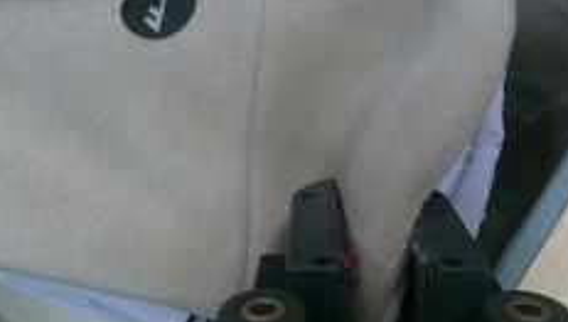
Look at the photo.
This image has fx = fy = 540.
does the spot at x=239, y=180 sit further than 10 in away from the lens
Answer:
No.
The spot at x=480, y=77 is how far from the camera? Report lengths in inches. Round it. Leave out the unit.
Answer:
4
What's the camera's distance to the spot at x=247, y=278? Report lengths in inches. Round it. Leave out the unit.
Answer:
5
Which one's further back, the spot at x=308, y=261 or the spot at x=254, y=170?
Answer:
spot at x=254, y=170
Find the depth of the spot at x=266, y=43. Report lengths in inches. Round it. Leave out the unit.
Answer:
5
